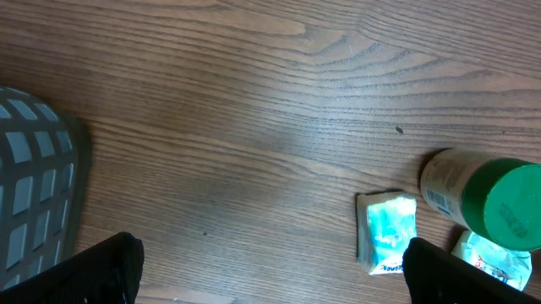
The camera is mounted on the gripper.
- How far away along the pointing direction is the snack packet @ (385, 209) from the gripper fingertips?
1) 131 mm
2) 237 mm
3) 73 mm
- 1)
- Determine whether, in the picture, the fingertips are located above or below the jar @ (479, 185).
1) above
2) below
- 2)
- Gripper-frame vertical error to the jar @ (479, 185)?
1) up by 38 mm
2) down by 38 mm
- 2)
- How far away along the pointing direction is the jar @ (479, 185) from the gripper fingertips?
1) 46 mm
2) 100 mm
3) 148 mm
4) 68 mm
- 2)
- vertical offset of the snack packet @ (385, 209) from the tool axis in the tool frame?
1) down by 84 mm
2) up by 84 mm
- 1)
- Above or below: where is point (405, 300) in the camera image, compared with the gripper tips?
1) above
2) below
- 2)
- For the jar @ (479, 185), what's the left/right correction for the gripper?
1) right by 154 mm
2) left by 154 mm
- 1)
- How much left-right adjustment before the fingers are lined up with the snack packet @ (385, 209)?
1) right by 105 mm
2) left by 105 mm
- 1)
